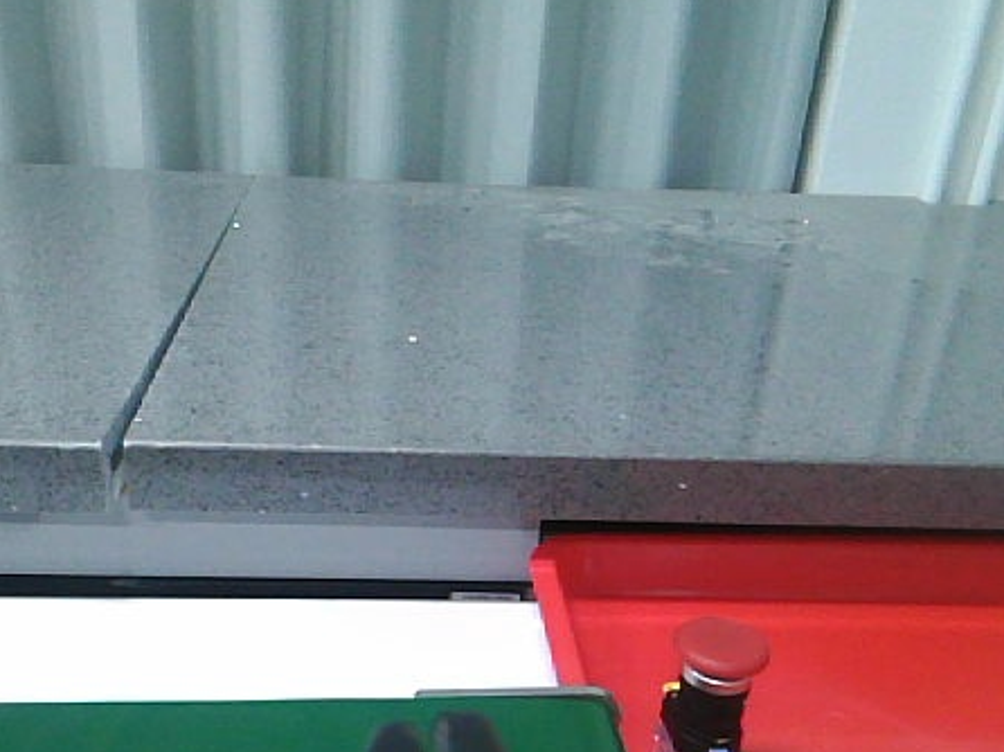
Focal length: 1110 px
Measure the width of the red button @ x=716, y=647 from the image. Tell me briefly. Answer: Somewhere near 1.5 inches.
The red button @ x=716, y=647 to the red tray @ x=948, y=719, how far? Answer in a sentence. Answer: I'd say 6.4 inches.
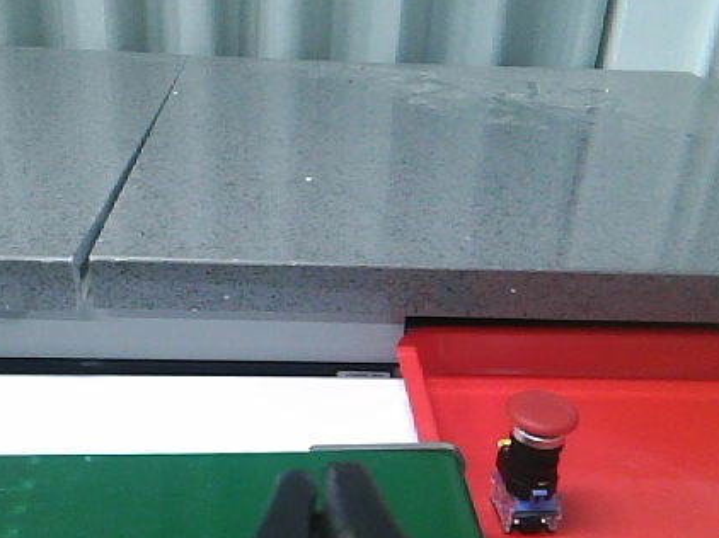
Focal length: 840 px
The red tray @ x=714, y=460 to the red button @ x=539, y=412, how far? Answer in a sentence. Answer: I'd say 6.6 inches.
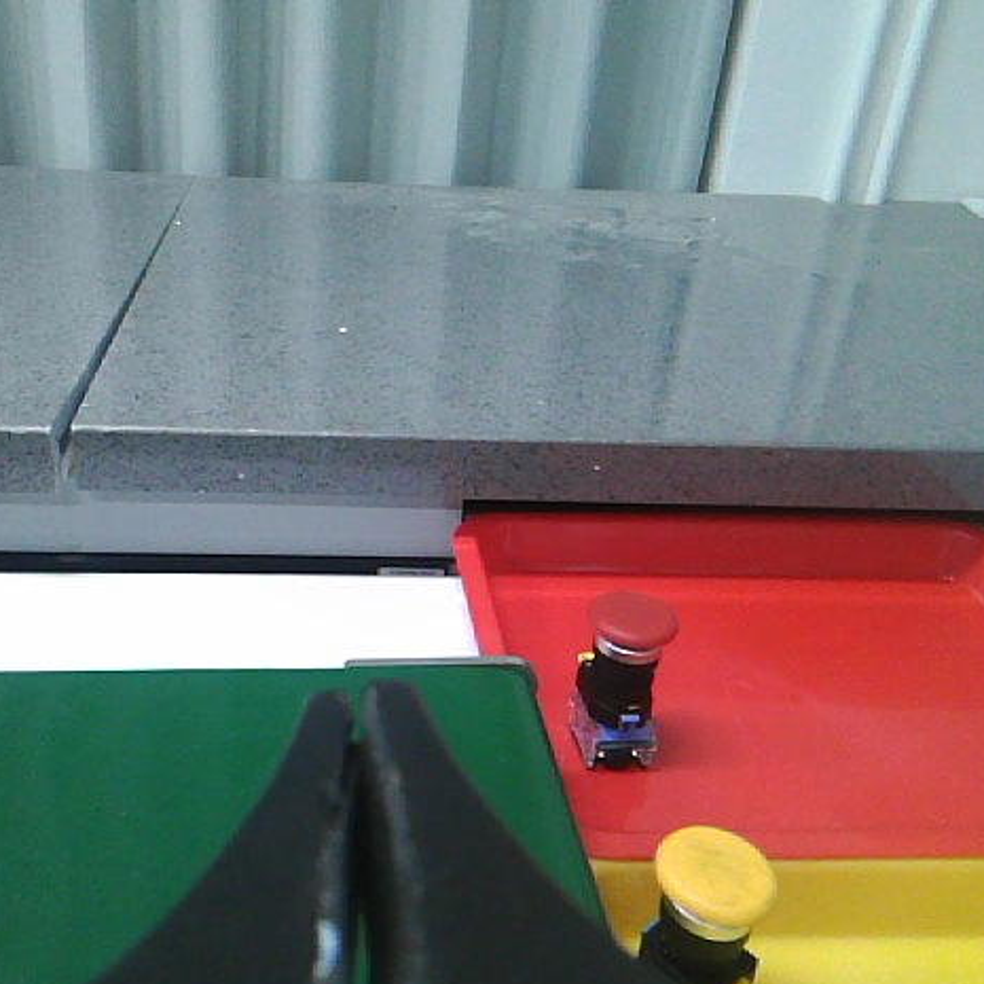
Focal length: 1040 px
The yellow button @ x=714, y=877 to the red button @ x=640, y=623, how far? Answer in a sentence. Answer: I'd say 5.3 inches.
